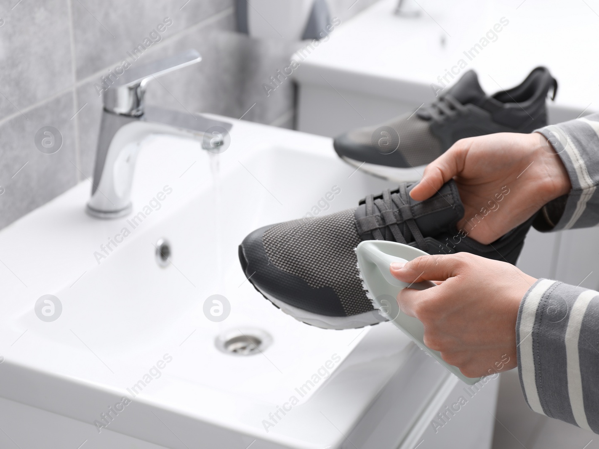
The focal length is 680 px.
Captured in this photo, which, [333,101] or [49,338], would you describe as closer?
[49,338]

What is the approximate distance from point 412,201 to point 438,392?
209 millimetres

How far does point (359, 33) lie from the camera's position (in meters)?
1.28

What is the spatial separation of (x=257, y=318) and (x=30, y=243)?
0.26 meters

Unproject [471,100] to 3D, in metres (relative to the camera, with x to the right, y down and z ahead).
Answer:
(0.22, -0.16, 0.86)

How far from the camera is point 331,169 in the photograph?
35.4 inches

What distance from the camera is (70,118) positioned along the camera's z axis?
77 centimetres

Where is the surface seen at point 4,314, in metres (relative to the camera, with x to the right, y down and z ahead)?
(-0.25, 0.08, 0.59)

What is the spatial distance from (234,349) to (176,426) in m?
0.22

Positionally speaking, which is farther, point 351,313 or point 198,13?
point 198,13

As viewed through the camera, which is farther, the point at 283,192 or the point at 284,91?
the point at 284,91

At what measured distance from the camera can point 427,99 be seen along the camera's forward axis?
1.05 m

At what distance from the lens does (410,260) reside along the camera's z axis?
1.78ft

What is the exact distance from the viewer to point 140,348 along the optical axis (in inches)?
27.1

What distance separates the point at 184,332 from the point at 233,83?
492 mm

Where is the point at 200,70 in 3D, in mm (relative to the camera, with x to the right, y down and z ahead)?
(-144, -225, 991)

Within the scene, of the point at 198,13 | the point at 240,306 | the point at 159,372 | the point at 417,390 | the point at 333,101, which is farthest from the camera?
the point at 333,101

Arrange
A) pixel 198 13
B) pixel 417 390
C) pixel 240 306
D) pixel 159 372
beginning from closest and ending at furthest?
pixel 159 372 < pixel 417 390 < pixel 240 306 < pixel 198 13

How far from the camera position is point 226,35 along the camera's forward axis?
103cm

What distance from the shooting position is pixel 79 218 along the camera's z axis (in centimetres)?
74

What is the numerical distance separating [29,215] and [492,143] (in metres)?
0.49

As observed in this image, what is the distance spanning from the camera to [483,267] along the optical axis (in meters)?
0.49

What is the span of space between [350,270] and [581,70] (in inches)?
28.9
